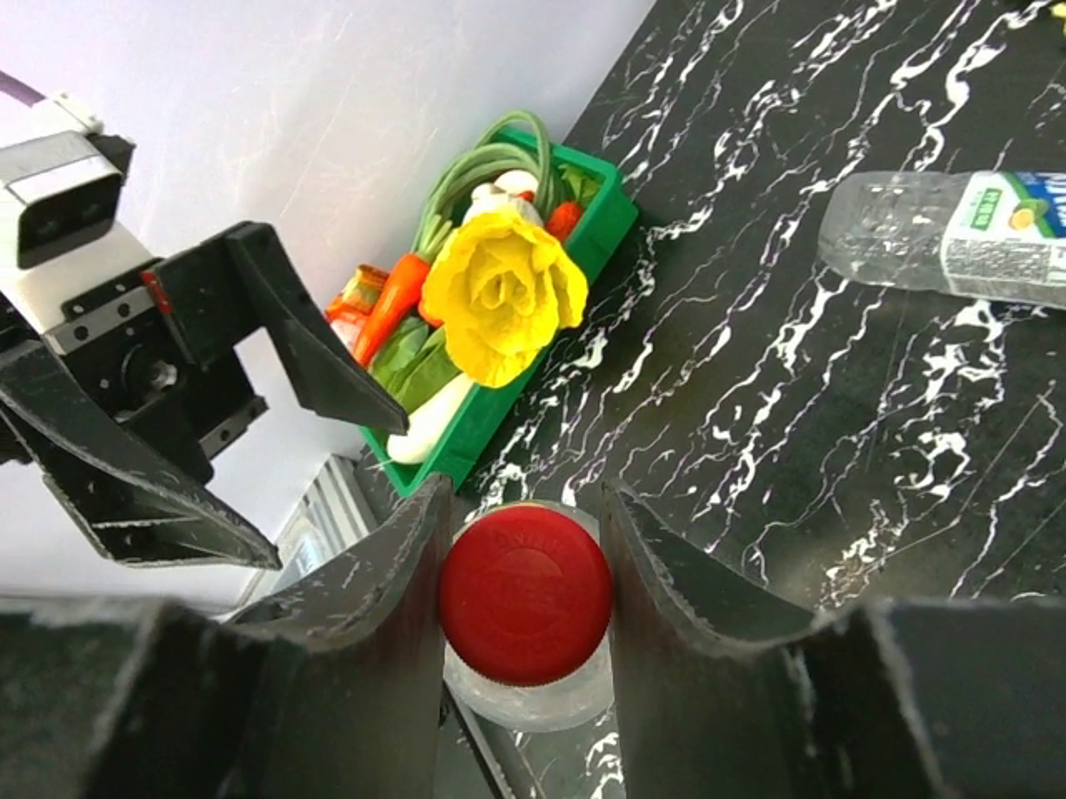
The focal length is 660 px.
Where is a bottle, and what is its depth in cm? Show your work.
Position in the image: (978, 233)
Edge pixels: (942, 291), (945, 175)
Span in pixels = √((945 − 942)² + (291 − 175)²) = 116 px
Physical span ≈ 6.8 cm
Distance = focal length × physical span / span in pixels = 660 × 6.8 / 116 = 38.7 cm
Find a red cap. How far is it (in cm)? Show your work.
Position in the image: (527, 598)
Edge pixels: (526, 505), (526, 684)
Span in pixels = 684 − 505 = 179 px
Physical span ≈ 3.1 cm
Distance = focal length × physical span / span in pixels = 660 × 3.1 / 179 = 11.4 cm
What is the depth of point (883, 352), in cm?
43.5
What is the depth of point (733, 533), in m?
0.467
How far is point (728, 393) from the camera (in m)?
0.504
